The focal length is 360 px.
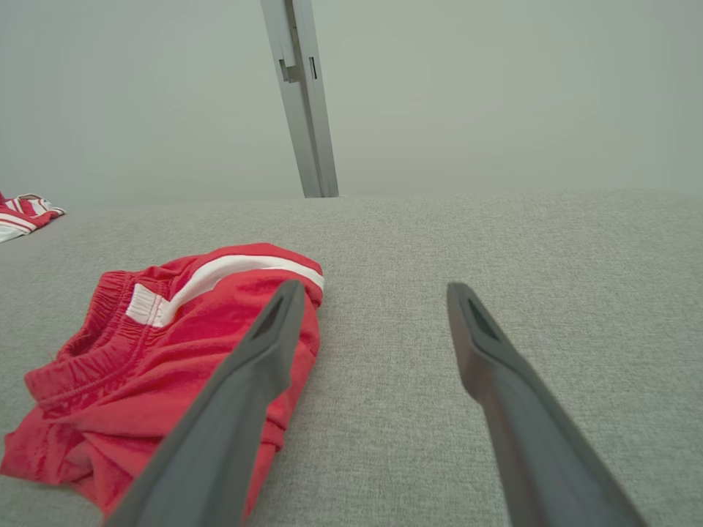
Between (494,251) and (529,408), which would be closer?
(529,408)

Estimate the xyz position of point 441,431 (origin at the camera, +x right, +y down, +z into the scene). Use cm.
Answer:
(4.6, 8.6, 18.3)

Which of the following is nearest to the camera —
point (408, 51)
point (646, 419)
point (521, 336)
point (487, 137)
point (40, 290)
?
point (646, 419)

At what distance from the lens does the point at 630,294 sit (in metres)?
0.246

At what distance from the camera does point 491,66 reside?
596 millimetres

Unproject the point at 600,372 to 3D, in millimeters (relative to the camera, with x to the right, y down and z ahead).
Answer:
(142, 62, 198)

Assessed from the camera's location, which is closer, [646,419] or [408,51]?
[646,419]

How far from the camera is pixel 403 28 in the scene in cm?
58.4

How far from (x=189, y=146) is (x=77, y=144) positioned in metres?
0.262

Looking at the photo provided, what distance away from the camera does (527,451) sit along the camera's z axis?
0.061 meters

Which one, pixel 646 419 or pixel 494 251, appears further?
pixel 494 251

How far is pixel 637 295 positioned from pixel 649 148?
57.0 centimetres

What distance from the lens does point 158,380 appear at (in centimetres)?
17.3

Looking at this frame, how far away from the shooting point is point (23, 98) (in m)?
0.733

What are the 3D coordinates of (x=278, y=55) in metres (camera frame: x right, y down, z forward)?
(-0.128, -0.368, 0.632)

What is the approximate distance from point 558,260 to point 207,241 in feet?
1.064

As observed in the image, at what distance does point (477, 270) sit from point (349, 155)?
0.499 m

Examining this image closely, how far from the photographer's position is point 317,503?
0.545 feet

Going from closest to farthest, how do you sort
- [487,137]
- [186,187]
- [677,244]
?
[677,244] < [487,137] < [186,187]

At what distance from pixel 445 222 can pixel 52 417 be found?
1.055 ft

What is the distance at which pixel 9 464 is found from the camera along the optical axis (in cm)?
17.6

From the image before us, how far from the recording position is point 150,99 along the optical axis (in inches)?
27.70

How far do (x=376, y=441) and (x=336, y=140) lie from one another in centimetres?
62.0
